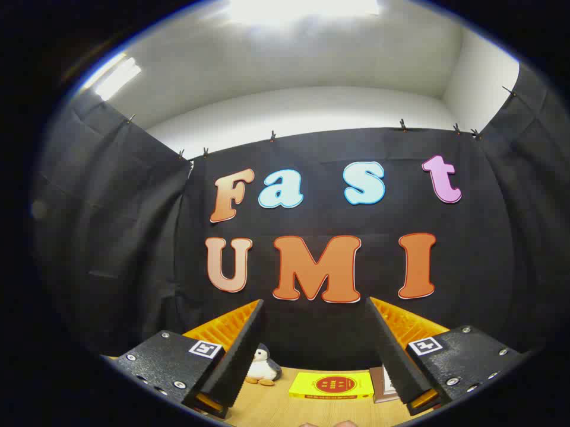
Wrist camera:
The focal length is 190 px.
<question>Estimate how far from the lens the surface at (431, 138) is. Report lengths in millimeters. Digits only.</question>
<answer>755</answer>
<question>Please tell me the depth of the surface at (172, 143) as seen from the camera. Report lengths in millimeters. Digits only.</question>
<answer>2071</answer>
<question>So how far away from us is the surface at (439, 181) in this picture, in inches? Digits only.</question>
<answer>25.8</answer>
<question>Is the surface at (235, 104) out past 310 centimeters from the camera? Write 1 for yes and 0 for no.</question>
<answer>0</answer>
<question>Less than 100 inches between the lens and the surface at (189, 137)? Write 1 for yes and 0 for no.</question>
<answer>1</answer>
